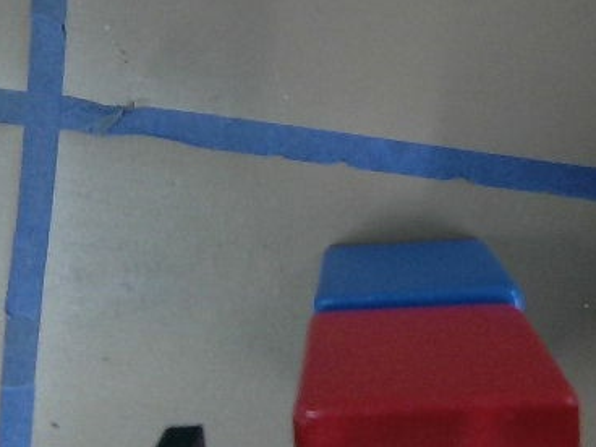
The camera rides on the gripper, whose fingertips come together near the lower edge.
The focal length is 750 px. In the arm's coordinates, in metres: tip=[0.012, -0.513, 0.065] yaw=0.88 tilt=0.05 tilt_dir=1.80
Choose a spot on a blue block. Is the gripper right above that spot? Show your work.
Blue block: at (441, 272)
Going straight down, the gripper lands at: (429, 438)
Error right in the image ≈ 0.006 m
Error up in the image ≈ 0.029 m
Image right, in the arm's axes = (cos(yaw), sin(yaw)) = (cos(0.88), sin(0.88)) = (0.637, 0.771)
Image up, in the arm's axes = (-sin(yaw), cos(yaw)) = (-0.771, 0.637)
Move = error right * image right + error up * image up = 0.006 * (0.637, 0.771) + 0.029 * (-0.771, 0.637) = (-0.019, 0.023) m
Target = tip + move = (0.012, -0.513) + (-0.019, 0.023) = (-0.007, -0.490) m
Distance to move = sqrt((-0.019)^2 + 0.023^2) = 0.030 m
Lined up (within 0.02 m)? 0.030 >= 0.02, so no
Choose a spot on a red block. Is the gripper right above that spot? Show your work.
Red block: at (438, 413)
Going straight down, the gripper lands at: (429, 438)
Error right in the image ≈ -0.002 m
Error up in the image ≈ 0.018 m
Image right, in the arm's axes = (cos(yaw), sin(yaw)) = (cos(0.88), sin(0.88)) = (0.637, 0.771)
Image up, in the arm's axes = (-sin(yaw), cos(yaw)) = (-0.771, 0.637)
Move = error right * image right + error up * image up = -0.002 * (0.637, 0.771) + 0.018 * (-0.771, 0.637) = (-0.015, 0.010) m
Target = tip + move = (0.012, -0.513) + (-0.015, 0.010) = (-0.003, -0.503) m
Distance to move = sqrt((-0.015)^2 + 0.010^2) = 0.018 m
Lined up (within 0.02 m)? 0.018 < 0.02, so yes
